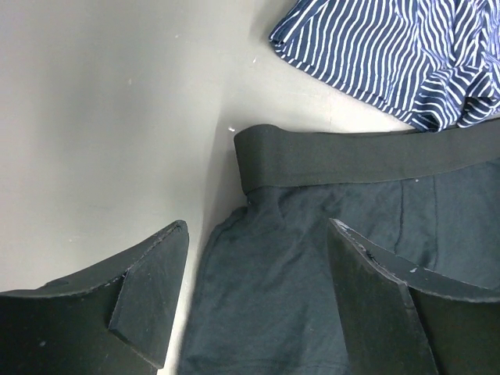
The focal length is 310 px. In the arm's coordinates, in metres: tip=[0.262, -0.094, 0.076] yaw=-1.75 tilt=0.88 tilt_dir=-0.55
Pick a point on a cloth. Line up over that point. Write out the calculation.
Cloth: at (419, 58)
Spot straight below the gripper: (219, 210)
Offset right in the image ≈ 0.170 m
Offset up in the image ≈ 0.119 m
Image right, in the arm's axes = (cos(yaw), sin(yaw)) = (cos(-1.75), sin(-1.75)) = (-0.178, -0.984)
Image up, in the arm's axes = (-sin(yaw), cos(yaw)) = (0.984, -0.178)
Move = offset right × image right + offset up × image up = 0.170 × (-0.178, -0.984) + 0.119 × (0.984, -0.178) = (0.087, -0.188) m
Target = tip + move = (0.262, -0.094) + (0.087, -0.188) = (0.349, -0.282) m
Distance to move = √(0.087² + (-0.188)²) = 0.207 m
Lined up before the move (within 0.02 m)? 0.207 ≥ 0.02, so no
